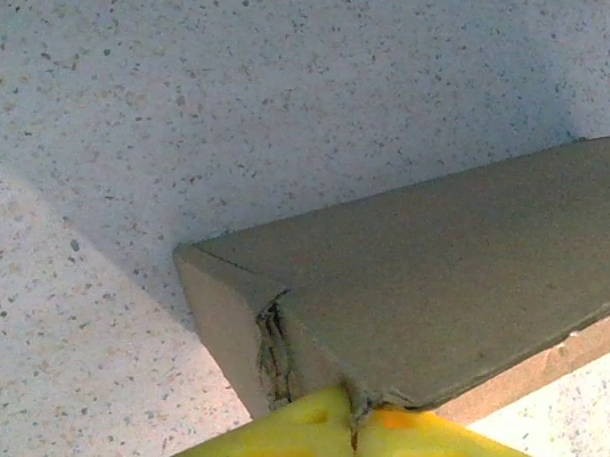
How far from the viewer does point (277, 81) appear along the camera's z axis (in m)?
0.278

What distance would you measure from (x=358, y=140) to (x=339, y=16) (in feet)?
0.229

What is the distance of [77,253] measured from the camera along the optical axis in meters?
0.247

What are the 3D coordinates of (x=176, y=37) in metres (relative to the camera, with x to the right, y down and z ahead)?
(-0.063, -0.094, 0.261)

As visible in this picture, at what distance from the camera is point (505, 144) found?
1.079 ft

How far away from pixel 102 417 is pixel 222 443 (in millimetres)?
208

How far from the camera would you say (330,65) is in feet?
0.944

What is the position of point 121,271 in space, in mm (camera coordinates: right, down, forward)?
(-87, 21, 254)

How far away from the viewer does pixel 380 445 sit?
6.9cm

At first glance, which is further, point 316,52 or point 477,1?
point 477,1

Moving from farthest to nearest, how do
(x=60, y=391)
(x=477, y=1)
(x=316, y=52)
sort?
(x=477, y=1), (x=316, y=52), (x=60, y=391)

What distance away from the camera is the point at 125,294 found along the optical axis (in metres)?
0.254

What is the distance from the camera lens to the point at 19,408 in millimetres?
240

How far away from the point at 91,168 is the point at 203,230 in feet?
0.195

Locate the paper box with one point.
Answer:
[507,273]

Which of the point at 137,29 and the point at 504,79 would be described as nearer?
the point at 137,29

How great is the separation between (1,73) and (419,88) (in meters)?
0.214

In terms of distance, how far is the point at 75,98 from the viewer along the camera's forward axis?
0.807ft
